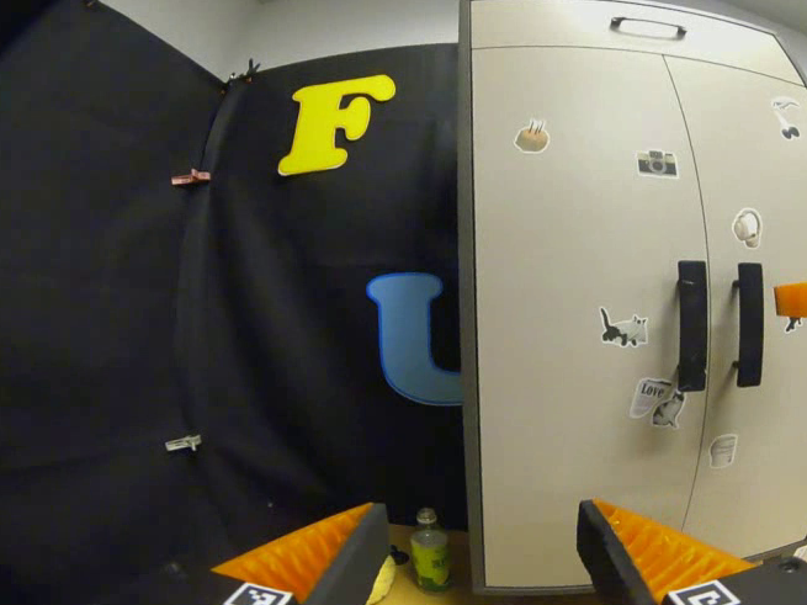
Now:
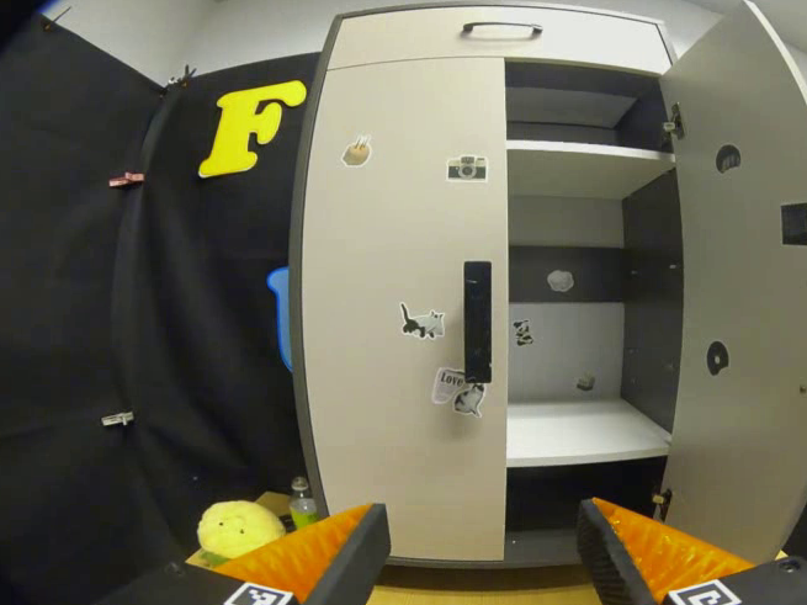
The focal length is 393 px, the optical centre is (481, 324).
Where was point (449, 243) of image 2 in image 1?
[645, 242]
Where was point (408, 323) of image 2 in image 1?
[608, 330]
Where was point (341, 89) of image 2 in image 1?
[494, 70]
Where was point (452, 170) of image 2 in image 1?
[642, 164]
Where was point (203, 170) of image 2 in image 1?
[284, 167]
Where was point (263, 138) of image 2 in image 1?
[352, 134]
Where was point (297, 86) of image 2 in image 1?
[385, 81]
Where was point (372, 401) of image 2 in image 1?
[561, 419]
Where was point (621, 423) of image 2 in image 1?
hidden
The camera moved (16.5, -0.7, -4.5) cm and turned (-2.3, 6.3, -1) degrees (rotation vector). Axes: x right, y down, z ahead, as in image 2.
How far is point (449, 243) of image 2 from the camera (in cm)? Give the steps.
In image 1: (645, 242)
Lens distortion: too large to triangulate
Depth by eye ≈ 42.3 cm
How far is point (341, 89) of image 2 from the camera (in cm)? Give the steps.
In image 1: (494, 70)
Lens distortion: too large to triangulate
Depth by eye ≈ 40.3 cm
